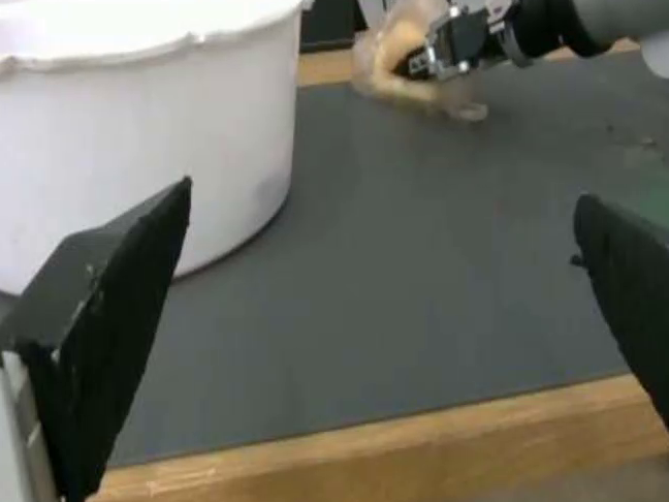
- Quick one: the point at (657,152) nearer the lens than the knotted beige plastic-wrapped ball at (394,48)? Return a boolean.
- true
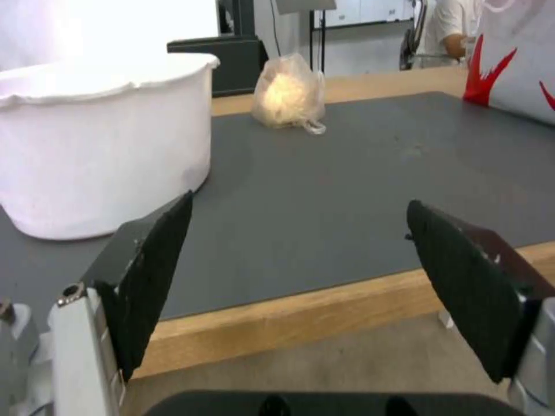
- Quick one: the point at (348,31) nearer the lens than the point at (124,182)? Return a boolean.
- false
